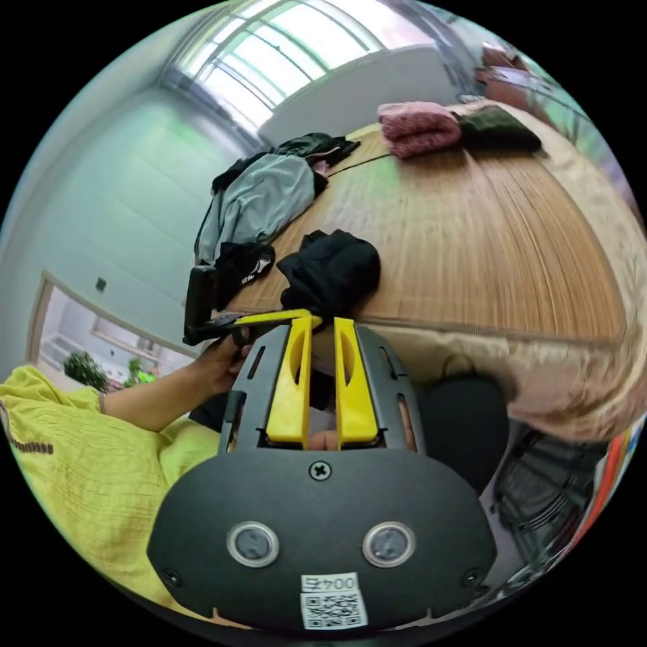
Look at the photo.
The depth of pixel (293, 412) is 66 millimetres.
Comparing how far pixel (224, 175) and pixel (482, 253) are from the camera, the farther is pixel (224, 175).
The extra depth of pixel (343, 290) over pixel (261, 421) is 227 millimetres.
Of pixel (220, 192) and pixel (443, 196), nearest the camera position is pixel (443, 196).
